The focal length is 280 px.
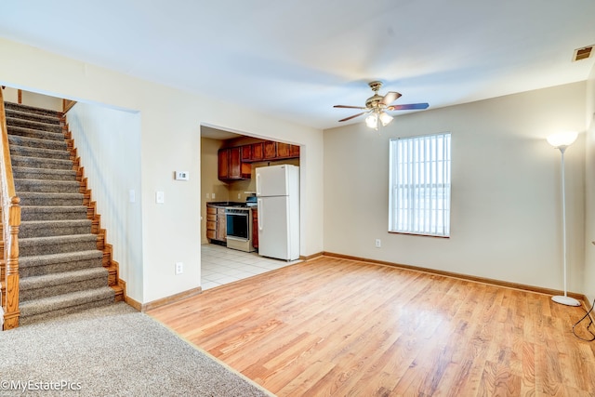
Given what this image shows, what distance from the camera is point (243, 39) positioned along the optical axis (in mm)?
2146

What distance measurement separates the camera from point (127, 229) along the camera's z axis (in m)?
3.07

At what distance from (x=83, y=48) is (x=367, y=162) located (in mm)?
3832

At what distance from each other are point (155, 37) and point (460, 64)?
8.69 feet

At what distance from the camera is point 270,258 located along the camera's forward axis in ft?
16.5

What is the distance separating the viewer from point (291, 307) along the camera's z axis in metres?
2.92

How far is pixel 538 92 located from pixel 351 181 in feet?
8.67

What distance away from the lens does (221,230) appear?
6293mm

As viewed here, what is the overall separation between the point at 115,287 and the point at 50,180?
209 cm

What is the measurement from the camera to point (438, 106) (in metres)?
3.85

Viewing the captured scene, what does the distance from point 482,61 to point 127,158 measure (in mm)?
3653

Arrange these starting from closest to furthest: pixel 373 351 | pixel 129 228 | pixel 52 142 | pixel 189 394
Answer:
1. pixel 189 394
2. pixel 373 351
3. pixel 129 228
4. pixel 52 142

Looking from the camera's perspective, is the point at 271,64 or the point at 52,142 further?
the point at 52,142

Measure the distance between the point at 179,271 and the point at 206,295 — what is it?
424 millimetres

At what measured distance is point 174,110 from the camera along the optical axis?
3.08m

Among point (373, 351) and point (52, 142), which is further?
point (52, 142)

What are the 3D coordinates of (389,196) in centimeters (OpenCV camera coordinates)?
(147, -3, 445)

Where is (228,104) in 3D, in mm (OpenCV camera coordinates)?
(-903, -1225, 3619)

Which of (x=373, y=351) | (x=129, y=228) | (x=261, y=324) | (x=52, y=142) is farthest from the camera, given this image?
(x=52, y=142)

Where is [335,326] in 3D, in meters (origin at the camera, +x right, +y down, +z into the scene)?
(0.34, 1.15, 2.49)

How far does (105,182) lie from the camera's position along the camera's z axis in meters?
3.52

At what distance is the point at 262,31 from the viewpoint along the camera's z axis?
204cm

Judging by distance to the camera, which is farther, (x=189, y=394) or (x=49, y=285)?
(x=49, y=285)
